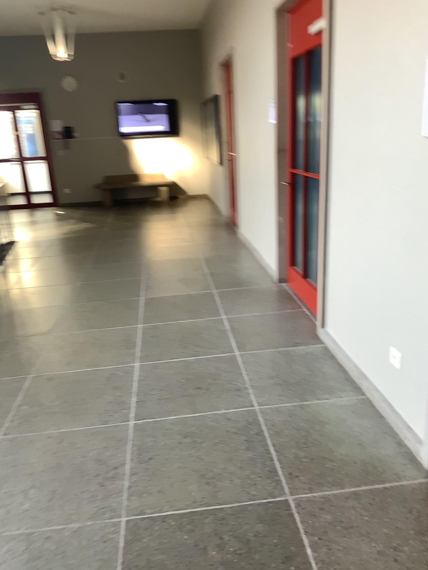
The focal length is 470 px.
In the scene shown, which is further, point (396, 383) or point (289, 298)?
point (289, 298)

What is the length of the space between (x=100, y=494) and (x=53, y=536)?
0.82ft

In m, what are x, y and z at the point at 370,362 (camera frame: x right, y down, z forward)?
(0.86, 0.44, 2.64)

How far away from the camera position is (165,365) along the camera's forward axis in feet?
10.3

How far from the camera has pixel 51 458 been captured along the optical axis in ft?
7.54

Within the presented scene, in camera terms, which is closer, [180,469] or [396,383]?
[180,469]

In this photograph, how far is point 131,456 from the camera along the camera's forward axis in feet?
7.51

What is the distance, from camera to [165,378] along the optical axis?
2.99 metres

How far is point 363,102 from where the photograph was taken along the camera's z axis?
2449 mm

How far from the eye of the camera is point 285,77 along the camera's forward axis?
13.3 feet

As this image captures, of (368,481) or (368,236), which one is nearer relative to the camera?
(368,481)

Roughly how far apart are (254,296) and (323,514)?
2.56m

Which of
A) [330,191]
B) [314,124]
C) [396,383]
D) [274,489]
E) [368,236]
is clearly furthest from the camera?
[314,124]

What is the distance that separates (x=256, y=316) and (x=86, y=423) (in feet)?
5.67

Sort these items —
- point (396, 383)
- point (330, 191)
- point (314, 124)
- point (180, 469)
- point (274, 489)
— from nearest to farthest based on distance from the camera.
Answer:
1. point (274, 489)
2. point (180, 469)
3. point (396, 383)
4. point (330, 191)
5. point (314, 124)

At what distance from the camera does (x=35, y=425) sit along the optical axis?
2.57 metres

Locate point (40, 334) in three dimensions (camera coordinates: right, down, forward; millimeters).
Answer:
(-1389, 403, 3768)

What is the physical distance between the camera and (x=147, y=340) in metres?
3.53

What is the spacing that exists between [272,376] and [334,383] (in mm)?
376

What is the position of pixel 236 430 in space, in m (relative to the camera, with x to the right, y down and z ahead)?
(0.11, 0.76, 2.45)

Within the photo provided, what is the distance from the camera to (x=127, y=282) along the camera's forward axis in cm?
489

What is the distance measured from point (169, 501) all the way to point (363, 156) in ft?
6.35

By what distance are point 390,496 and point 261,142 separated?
3.74 meters
